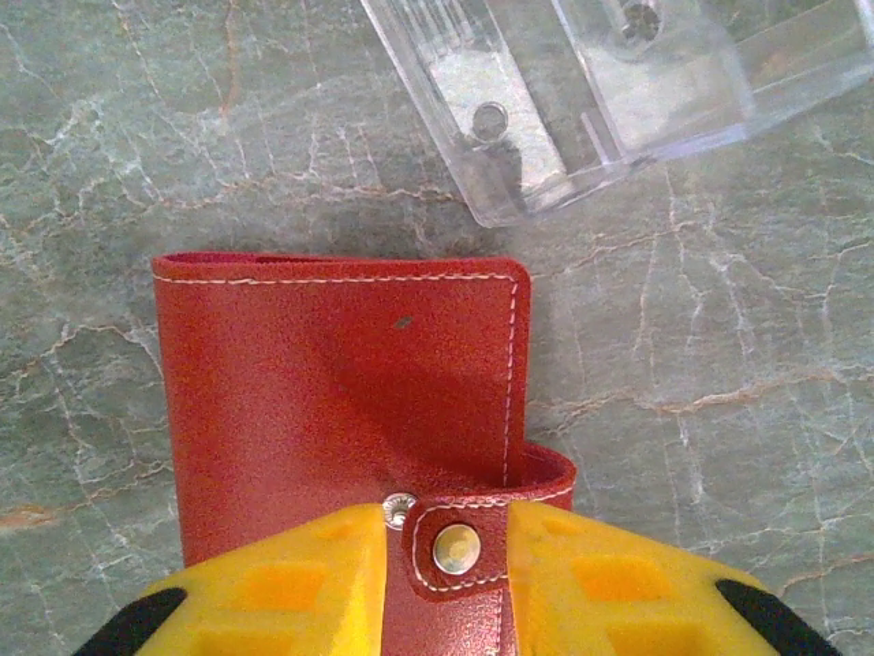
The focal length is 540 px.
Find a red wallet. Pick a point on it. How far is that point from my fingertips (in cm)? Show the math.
Where the fingertips would meet: pixel (444, 524), depth ≈ 9.3 cm
Red wallet: pixel (332, 383), depth ≈ 10.0 cm
Forward = object depth − fingertip depth = 10.0 − 9.3 = 0.7 cm
Right of the fingertips ≈ -2.1 cm
Down from the fingertips ≈ -2.4 cm
Straight-line distance = √(forward² + right² + down²) = √(0.7² + (-2.1)² + (-2.4)²) = 3.3 cm
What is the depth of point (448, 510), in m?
0.10
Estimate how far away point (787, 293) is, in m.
0.12
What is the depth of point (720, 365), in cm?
12.1
